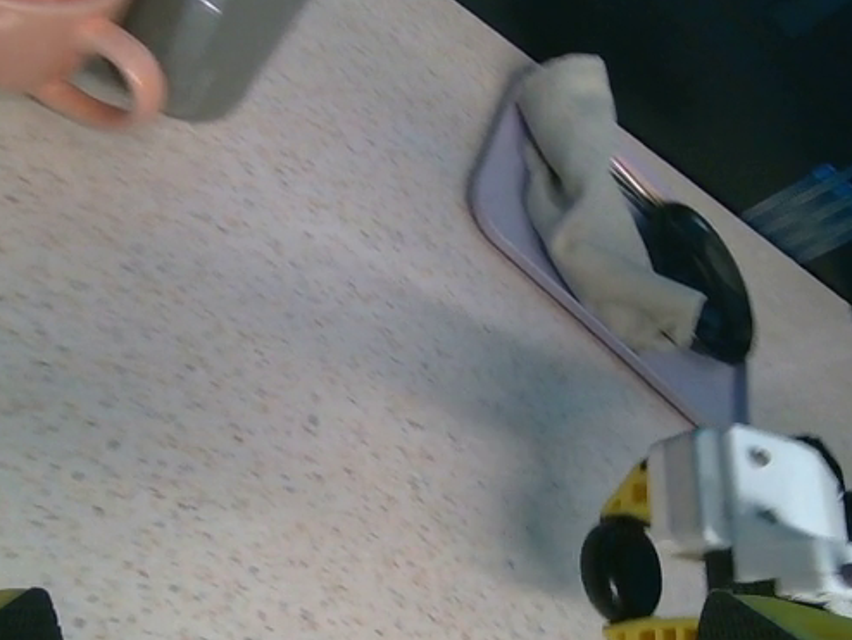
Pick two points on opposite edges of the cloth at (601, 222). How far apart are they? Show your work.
Actual size ≈ 23.2 cm
Opposite edges: (536, 71), (656, 348)
Apparent size = √((656 - 536)² + (348 - 71)²) = 302 px
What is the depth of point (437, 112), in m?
0.48
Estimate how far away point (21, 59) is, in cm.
25.0
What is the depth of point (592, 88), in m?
0.52
